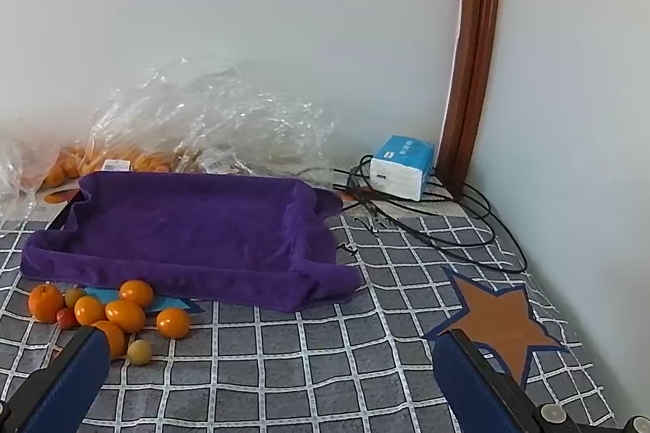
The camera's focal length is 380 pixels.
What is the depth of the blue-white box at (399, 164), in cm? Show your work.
Actual size ≈ 9.2 cm
Opposite edges: (373, 156), (428, 174)
Size in the image = √((428 − 373)² + (174 − 156)²) = 58 px
Depth = focal length × actual size ÷ size in the image = 380 × 9.2 ÷ 58 = 60.3 cm
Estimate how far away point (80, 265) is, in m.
0.392
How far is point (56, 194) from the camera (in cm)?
57.2
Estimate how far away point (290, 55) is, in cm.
62.4
